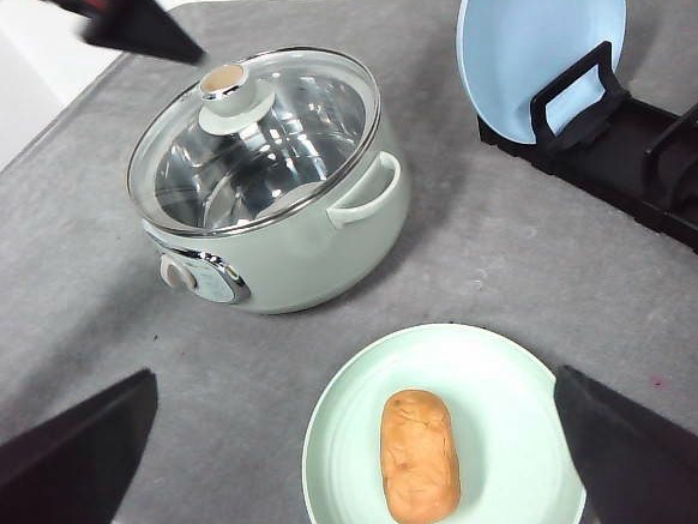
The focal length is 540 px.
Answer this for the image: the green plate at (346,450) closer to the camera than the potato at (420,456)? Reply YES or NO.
NO
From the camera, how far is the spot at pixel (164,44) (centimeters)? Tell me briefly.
The spot at pixel (164,44) sits 37.9 cm from the camera.
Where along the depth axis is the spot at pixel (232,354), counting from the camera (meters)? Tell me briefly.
The range from the camera to the spot at pixel (232,354) is 0.518 m.
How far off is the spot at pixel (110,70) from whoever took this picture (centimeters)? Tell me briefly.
Measured from the camera, the spot at pixel (110,70) is 96.8 cm away.
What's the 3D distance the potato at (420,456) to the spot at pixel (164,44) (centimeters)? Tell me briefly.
The Euclidean distance from the potato at (420,456) to the spot at pixel (164,44) measures 33.0 cm.
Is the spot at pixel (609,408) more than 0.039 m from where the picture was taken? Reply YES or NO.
YES
